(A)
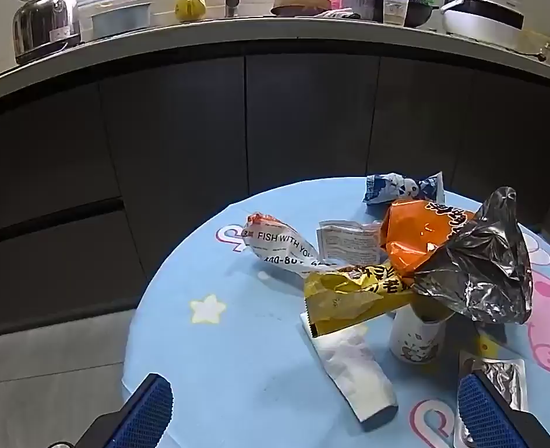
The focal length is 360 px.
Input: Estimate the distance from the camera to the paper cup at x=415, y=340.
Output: about 25.5 cm
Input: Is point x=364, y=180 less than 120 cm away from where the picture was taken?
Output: yes
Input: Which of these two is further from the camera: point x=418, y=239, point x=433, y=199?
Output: point x=433, y=199
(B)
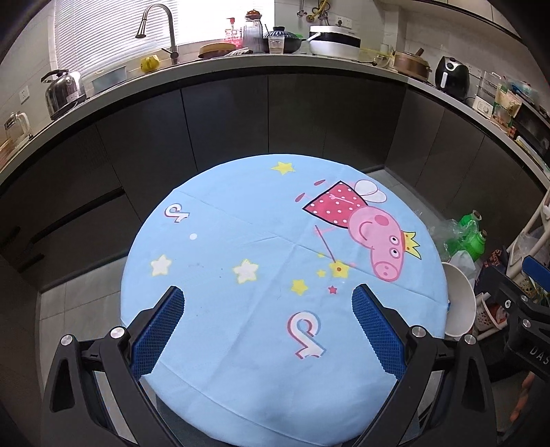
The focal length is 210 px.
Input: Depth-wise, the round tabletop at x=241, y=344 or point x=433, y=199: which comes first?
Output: the round tabletop at x=241, y=344
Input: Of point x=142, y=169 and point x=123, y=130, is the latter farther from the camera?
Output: no
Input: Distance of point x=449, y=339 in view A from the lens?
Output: about 29.4 cm
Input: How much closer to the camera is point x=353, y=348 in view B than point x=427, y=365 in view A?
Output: 5.5 cm
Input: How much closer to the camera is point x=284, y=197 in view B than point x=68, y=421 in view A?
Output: 36.3 cm
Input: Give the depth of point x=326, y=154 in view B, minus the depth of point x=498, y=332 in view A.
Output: 81.5 cm
